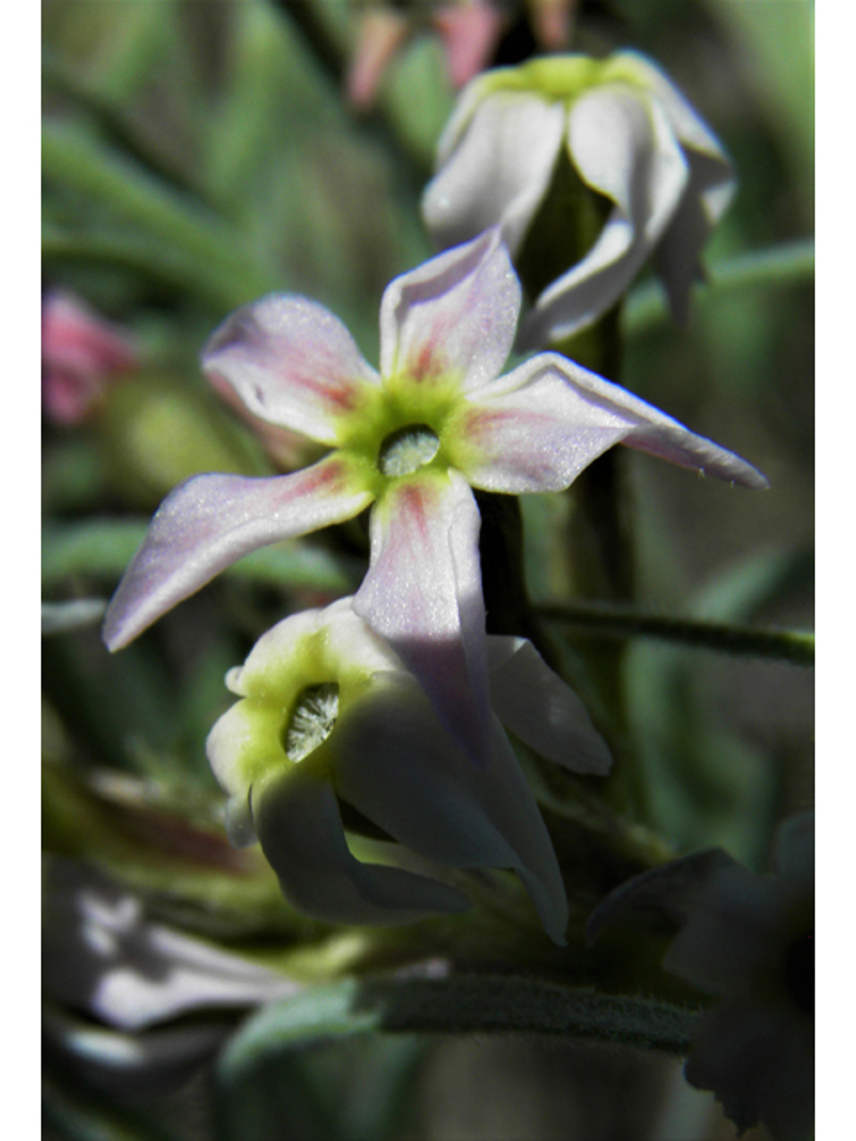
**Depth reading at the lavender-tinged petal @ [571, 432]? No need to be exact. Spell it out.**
Two inches.

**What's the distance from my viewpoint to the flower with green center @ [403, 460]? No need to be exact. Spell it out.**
Two inches.

